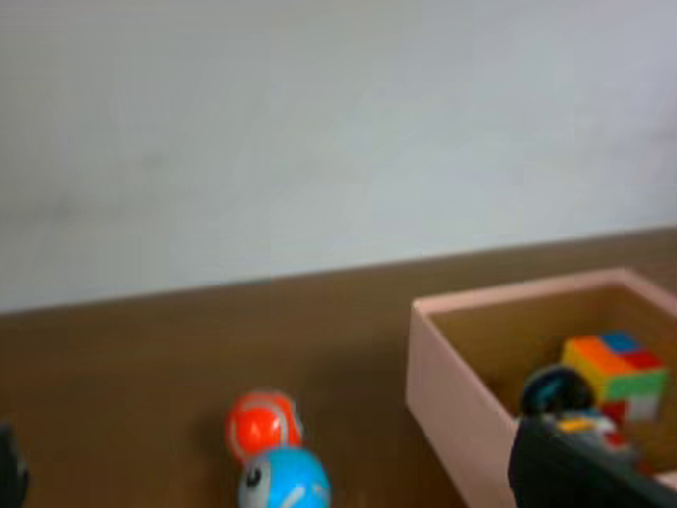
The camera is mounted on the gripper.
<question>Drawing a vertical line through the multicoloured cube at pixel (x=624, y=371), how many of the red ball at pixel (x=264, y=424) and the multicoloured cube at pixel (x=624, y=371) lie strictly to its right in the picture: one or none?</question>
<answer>none</answer>
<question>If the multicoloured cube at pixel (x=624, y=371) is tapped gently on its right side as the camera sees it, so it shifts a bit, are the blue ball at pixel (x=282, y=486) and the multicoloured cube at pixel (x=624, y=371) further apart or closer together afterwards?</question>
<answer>closer together</answer>
